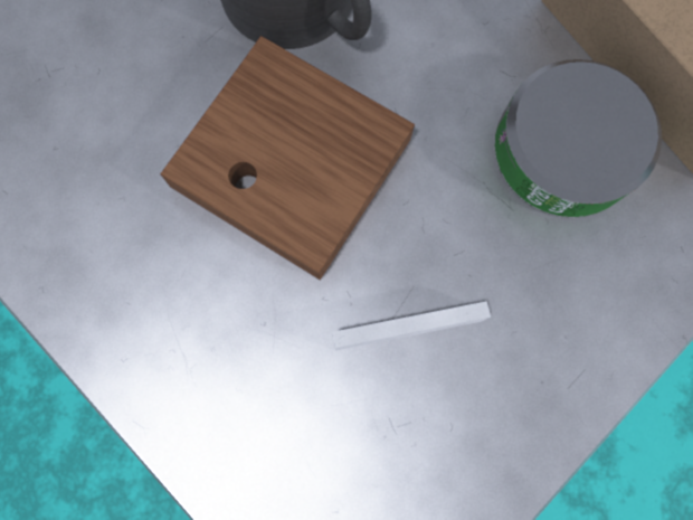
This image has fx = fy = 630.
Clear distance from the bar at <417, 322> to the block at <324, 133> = 0.032 metres
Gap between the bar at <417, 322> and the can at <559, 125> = 0.067 metres
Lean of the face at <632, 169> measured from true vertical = 90 deg
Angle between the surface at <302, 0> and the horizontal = 89 deg
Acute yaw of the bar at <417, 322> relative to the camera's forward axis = 74 deg
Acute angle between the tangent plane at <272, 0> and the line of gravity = 1 deg
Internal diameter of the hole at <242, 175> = 0.016 metres
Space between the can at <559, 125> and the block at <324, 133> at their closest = 0.049 metres
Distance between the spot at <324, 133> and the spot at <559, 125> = 0.128 metres
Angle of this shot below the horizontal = 78 deg
